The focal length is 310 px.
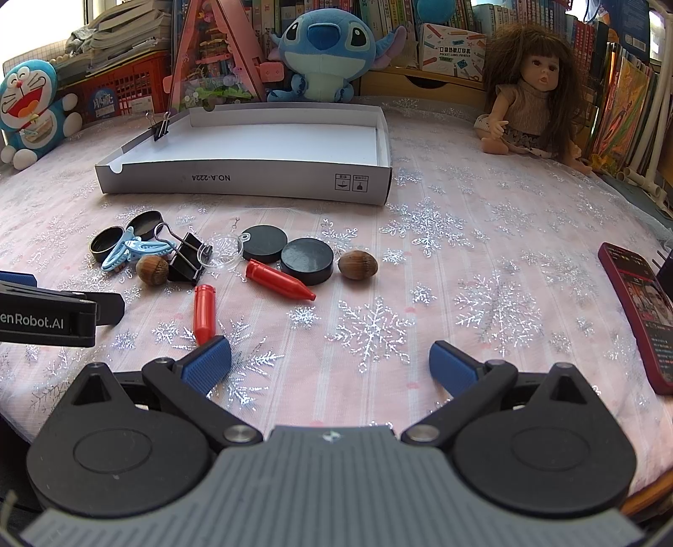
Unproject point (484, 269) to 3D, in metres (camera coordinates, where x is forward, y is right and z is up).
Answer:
(0.202, 0.106, 0.000)

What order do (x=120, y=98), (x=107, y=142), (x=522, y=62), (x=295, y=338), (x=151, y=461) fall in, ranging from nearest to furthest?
(x=151, y=461) → (x=295, y=338) → (x=522, y=62) → (x=107, y=142) → (x=120, y=98)

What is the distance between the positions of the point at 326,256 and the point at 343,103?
1.077ft

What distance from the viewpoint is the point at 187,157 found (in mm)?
325

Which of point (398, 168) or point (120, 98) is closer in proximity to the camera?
point (398, 168)

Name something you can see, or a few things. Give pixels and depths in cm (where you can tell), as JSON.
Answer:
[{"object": "clear plastic dome", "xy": [224, 250]}, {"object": "black binder clip", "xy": [187, 256], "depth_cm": 18.4}, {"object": "phone", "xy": [634, 311]}]

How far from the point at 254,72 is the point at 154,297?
1.320 ft

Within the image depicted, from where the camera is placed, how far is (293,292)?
6.89 inches

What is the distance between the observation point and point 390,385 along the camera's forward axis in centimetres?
14.0

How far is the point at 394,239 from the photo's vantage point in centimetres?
22.2

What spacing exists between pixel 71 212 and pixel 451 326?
367mm

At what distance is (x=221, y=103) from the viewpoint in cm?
43.1

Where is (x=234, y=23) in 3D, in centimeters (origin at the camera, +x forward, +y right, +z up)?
(35.2, -15.0, 37.3)

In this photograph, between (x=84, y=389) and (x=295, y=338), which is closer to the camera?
(x=84, y=389)

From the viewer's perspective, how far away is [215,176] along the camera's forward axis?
24.6 cm

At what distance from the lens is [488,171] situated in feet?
1.073

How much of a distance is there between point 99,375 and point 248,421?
7.4 cm

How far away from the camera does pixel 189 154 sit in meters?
0.333
